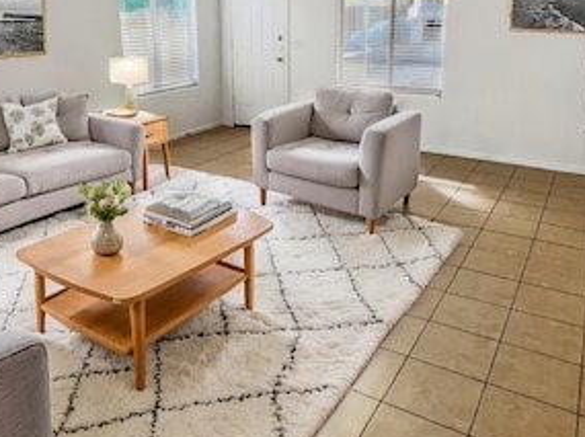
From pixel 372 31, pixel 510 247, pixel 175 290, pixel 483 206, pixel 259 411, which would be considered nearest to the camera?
pixel 259 411

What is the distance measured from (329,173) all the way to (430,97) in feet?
7.32

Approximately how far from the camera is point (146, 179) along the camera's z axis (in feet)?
14.5

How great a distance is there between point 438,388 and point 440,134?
353 centimetres

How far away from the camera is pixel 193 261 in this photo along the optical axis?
2416 millimetres

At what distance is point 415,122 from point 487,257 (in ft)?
3.38

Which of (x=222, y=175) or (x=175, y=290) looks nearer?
(x=175, y=290)

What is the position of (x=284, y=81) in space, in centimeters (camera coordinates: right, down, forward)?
(-10, -159, 607)

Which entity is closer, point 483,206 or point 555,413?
point 555,413

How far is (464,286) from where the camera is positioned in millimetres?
3117

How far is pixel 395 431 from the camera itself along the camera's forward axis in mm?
2152

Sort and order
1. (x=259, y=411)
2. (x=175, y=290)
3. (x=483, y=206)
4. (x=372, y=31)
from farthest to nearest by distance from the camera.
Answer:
(x=372, y=31)
(x=483, y=206)
(x=175, y=290)
(x=259, y=411)

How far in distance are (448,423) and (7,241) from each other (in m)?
2.75

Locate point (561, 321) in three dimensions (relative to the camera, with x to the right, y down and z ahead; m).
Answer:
(1.29, 0.46, 2.83)

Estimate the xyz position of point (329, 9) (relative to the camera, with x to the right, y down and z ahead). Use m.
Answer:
(0.38, -2.22, 5.51)

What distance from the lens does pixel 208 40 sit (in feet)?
20.3

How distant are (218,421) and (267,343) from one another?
504 millimetres

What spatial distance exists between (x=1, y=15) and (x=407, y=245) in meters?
3.49

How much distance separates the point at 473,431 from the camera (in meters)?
2.16

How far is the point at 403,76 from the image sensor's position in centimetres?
546

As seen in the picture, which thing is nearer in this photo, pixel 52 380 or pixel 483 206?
pixel 52 380

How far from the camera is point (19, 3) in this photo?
411cm

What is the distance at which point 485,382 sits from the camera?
7.92ft
